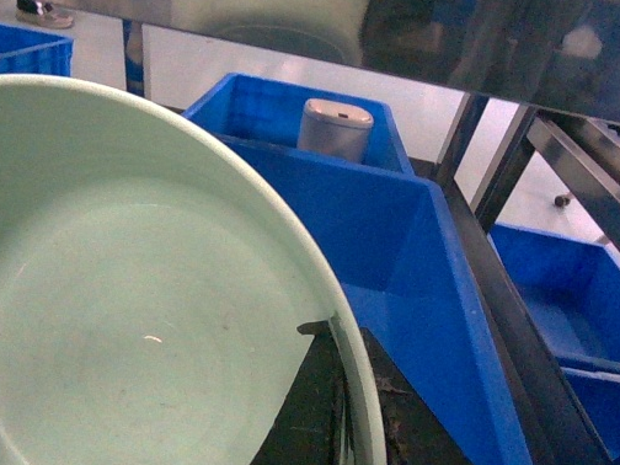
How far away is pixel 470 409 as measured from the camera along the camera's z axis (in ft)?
1.11

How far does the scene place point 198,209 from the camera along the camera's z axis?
106 millimetres

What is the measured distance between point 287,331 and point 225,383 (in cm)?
2.3

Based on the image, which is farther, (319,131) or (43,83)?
(319,131)

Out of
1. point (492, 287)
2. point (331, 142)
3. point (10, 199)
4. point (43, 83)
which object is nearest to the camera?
point (43, 83)

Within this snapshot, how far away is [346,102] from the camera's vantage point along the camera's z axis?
0.94 metres

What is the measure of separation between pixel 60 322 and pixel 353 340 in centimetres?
7.5

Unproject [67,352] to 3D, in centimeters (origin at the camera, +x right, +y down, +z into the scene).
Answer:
(-5.8, 2.9, 11.6)

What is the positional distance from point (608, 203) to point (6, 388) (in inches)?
27.21

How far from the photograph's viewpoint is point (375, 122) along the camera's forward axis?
36.07 inches

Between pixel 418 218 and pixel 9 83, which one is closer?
pixel 9 83

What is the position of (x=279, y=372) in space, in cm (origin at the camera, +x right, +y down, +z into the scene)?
(-0.7, 3.1, 10.8)

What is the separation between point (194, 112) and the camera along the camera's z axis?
697 millimetres

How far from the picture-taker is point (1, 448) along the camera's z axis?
0.12 metres

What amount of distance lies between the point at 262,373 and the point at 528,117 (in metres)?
0.89

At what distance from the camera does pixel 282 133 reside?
1.00m

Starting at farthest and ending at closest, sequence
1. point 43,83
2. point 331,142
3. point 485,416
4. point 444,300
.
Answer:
point 331,142 > point 444,300 > point 485,416 > point 43,83

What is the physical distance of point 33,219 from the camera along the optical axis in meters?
0.11

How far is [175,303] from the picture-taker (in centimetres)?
11.4

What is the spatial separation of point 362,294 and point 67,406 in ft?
1.83

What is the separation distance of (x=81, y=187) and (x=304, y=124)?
828mm

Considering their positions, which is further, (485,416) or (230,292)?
(485,416)

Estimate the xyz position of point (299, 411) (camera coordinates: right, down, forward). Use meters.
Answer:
(-0.002, 0.027, 0.073)
